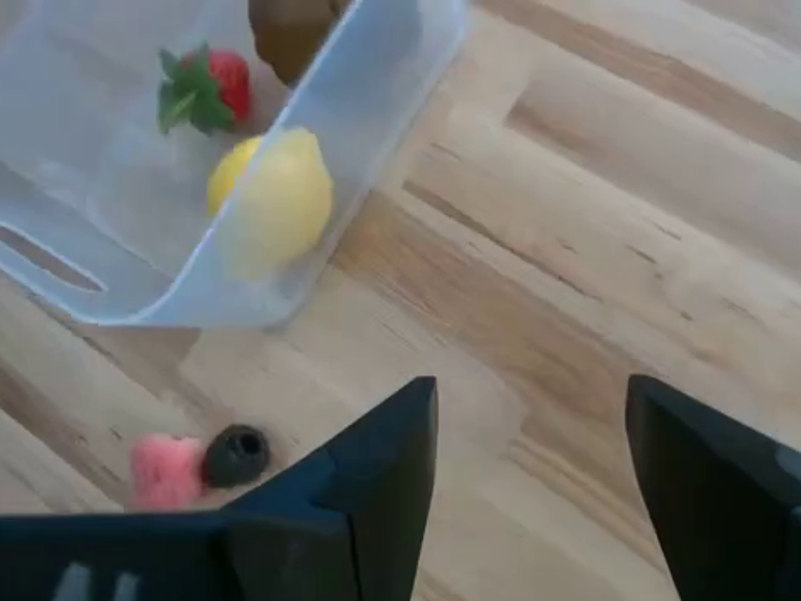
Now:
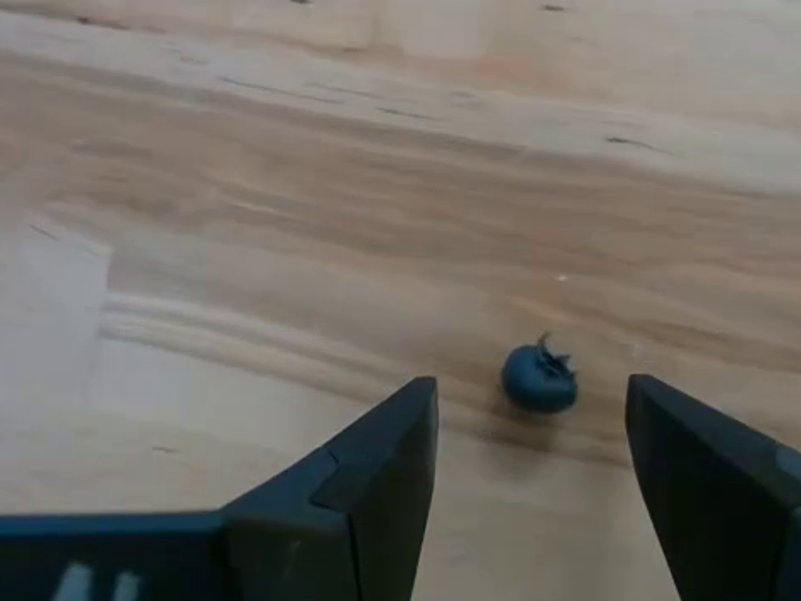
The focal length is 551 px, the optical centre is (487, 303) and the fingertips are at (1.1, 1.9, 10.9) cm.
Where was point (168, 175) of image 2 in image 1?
[575, 380]
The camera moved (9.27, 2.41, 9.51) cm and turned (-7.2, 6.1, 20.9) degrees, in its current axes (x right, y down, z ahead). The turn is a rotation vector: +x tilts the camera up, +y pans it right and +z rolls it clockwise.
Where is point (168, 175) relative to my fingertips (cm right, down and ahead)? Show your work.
Match in image 1: (575, 380)
Lens distortion: small
Corrected for the turn = (575, 380) rotated by (7.2, -6.1, -20.9) degrees = (525, 286)
Shift in x = 525 - 168 = 357 px
Pixels from centre = 525 - 487 = 38 px
Depth = (focal length * move right - pixels from centre * move ahead) / shift = (551 * 9.27 - 38 * 9.51) / 357 = (5107.77 - 361.38) / 357 = 4746.39 / 357 = 13.3 cm
Right of the camera = (x - centre x) * depth / focal length = (168 - 487) * 13.3 / 551 = -7.7 cm
Down from the camera = (y - centre y) * depth / focal length = (175 - 303) * 13.3 / 551 = -3.1 cm
From the fingertips = (right, down, depth) - fingertips = (-7.7, -3.1, 13.3) - (1.1, 1.9, 10.9) = (-8.8, -5.0, 2.4) cm
Between the fingers? no
